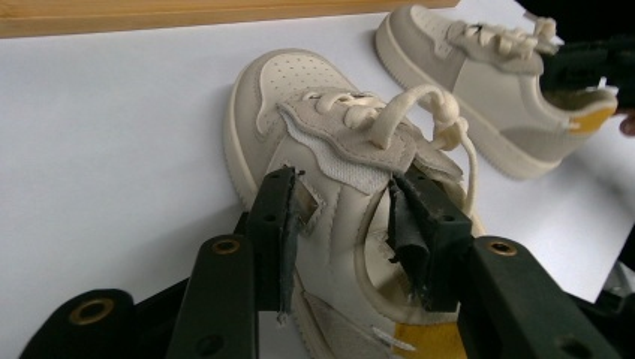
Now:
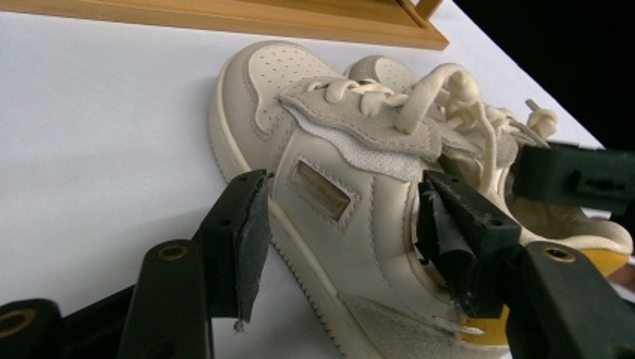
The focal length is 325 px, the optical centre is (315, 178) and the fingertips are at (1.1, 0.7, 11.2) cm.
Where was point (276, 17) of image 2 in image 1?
[302, 0]
